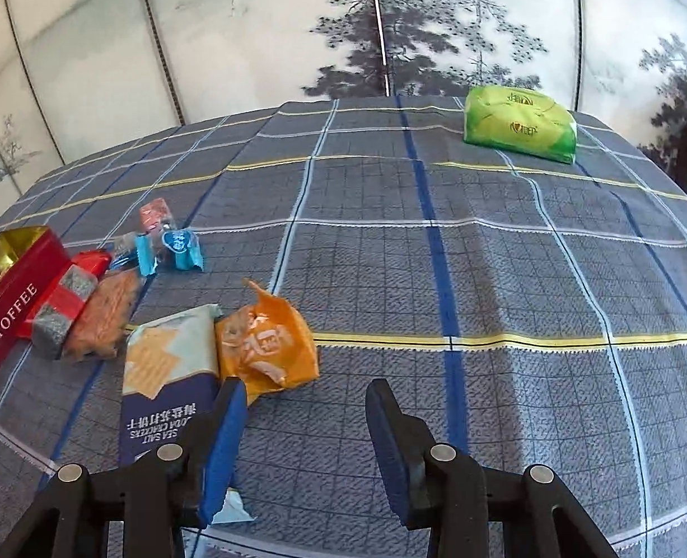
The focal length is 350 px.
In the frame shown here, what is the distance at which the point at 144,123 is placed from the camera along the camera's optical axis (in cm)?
72.9

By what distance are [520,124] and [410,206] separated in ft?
0.619

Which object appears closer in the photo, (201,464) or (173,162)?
(201,464)

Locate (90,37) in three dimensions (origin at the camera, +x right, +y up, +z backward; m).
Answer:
(-0.613, 0.640, -0.534)

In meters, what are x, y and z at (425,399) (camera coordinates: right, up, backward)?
(0.039, -0.055, -0.151)

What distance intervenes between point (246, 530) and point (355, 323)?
11.9 centimetres

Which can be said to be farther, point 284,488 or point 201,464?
point 284,488

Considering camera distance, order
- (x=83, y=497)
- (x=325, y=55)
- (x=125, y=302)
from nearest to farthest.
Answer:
(x=83, y=497) → (x=125, y=302) → (x=325, y=55)

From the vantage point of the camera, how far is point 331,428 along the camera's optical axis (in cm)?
14.4

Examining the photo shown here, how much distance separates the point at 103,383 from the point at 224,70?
72.8 cm

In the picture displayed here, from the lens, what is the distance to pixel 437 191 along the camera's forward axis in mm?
282

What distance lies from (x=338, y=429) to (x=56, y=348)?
19.4 centimetres

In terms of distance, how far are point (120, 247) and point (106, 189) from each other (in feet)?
0.845

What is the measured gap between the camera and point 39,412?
0.147 meters

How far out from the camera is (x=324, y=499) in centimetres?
12.0

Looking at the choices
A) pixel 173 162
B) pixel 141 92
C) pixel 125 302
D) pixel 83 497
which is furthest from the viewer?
pixel 141 92

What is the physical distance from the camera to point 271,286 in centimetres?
21.6

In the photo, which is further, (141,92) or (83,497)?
(141,92)

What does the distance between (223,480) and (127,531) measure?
0.113 ft

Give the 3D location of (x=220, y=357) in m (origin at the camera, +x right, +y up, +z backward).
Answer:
(-0.061, -0.039, -0.161)

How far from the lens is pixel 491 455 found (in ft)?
0.414

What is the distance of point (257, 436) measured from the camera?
14.3 cm

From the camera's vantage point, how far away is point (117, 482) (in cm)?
6.0
